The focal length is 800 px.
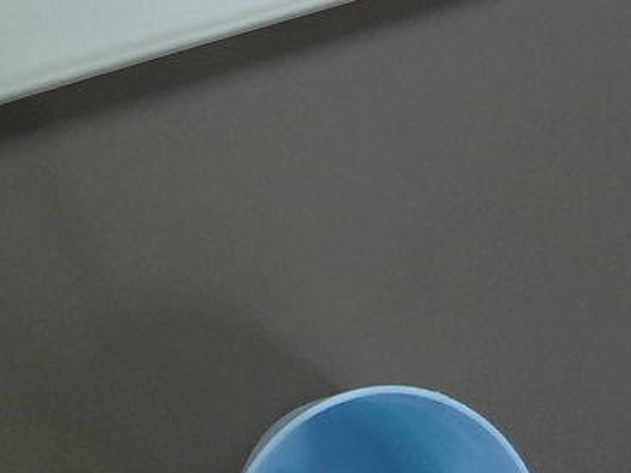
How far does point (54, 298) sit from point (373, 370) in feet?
0.340

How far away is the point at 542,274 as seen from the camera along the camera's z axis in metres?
0.280

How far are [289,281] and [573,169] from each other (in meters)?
0.112

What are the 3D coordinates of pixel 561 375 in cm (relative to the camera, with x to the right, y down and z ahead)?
(8.6, 4.9, 27.6)

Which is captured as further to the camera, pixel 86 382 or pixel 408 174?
pixel 408 174

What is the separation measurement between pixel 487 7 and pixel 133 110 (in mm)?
133

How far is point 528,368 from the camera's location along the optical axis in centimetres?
27.4

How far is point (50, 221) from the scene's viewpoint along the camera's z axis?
0.840ft

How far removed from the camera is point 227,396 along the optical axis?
0.258m

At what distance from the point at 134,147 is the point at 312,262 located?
6.9cm

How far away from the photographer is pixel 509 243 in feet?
0.916

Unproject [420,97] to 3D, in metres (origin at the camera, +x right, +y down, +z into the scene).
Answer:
(0.037, -0.050, 0.281)

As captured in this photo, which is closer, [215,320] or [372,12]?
[215,320]

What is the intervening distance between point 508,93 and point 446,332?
90 millimetres

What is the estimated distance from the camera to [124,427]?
0.826 ft

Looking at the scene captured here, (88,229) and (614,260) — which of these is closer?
(88,229)

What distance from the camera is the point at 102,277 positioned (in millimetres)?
256

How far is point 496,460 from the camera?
194 millimetres

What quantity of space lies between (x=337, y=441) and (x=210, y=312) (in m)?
0.057

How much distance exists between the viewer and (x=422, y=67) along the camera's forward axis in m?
0.282

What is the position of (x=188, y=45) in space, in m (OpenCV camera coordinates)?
(-0.041, -0.062, 0.262)
